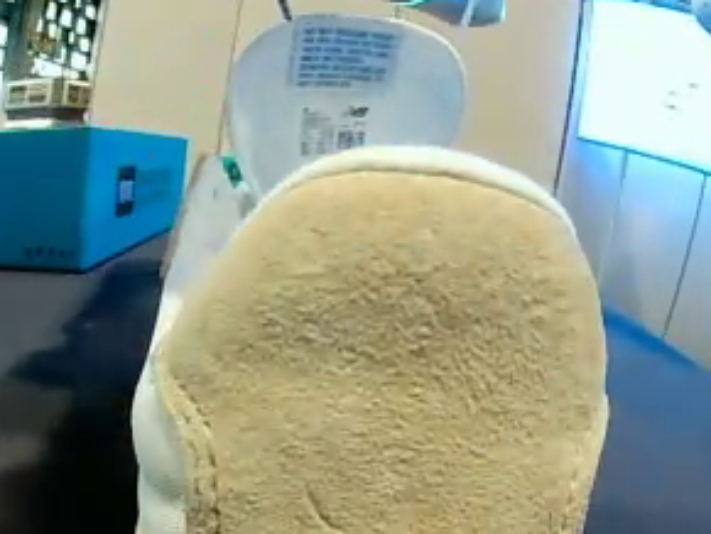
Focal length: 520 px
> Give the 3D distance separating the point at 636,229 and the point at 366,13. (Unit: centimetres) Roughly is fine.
Roughly 161 centimetres
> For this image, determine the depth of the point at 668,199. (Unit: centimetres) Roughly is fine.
Roughly 222 centimetres
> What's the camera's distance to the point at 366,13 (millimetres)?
Roughly 2245 millimetres
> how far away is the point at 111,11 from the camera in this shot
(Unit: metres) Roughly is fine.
Roughly 2.40 metres
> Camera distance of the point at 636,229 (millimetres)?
Roughly 2265 millimetres
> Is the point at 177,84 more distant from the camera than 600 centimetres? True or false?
False
